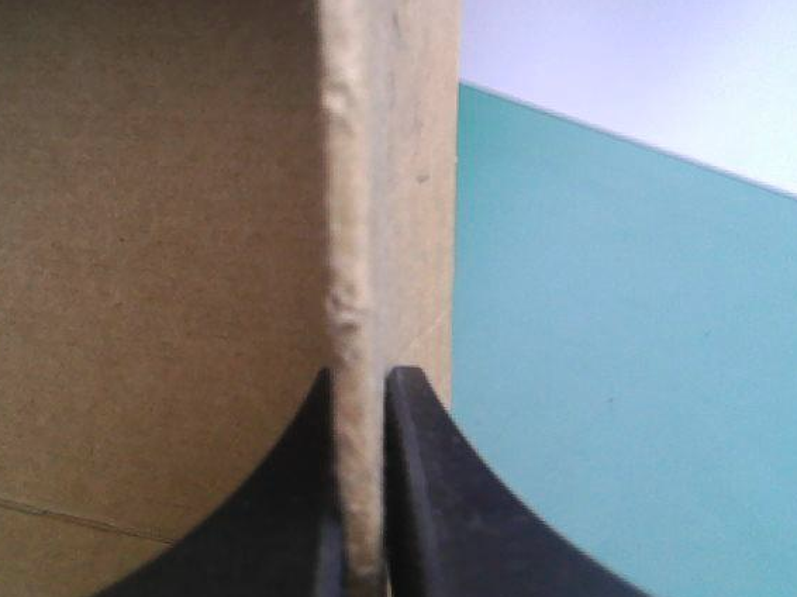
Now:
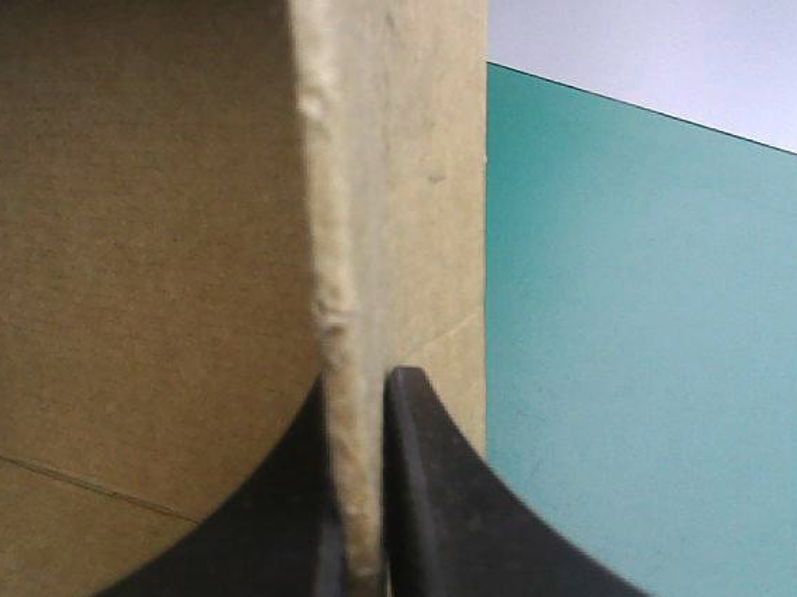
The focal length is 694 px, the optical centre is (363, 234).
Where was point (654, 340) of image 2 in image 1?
[466, 285]
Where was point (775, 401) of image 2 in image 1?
[563, 335]
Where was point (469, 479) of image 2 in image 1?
on the gripper
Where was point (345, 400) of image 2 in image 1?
moved
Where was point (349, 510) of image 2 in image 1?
moved
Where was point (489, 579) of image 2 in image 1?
on the gripper
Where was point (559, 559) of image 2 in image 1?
on the gripper
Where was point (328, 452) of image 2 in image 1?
on the gripper
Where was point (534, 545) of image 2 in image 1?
on the gripper
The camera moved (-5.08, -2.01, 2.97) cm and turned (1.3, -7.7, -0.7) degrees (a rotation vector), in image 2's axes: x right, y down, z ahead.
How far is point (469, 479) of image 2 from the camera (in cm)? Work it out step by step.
In image 1: it moves with the camera, so can't triangulate
Estimated depth ~ 8.3 cm
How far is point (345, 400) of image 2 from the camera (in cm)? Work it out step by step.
In image 1: it moved, so can't triangulate
Estimated depth ~ 8.9 cm
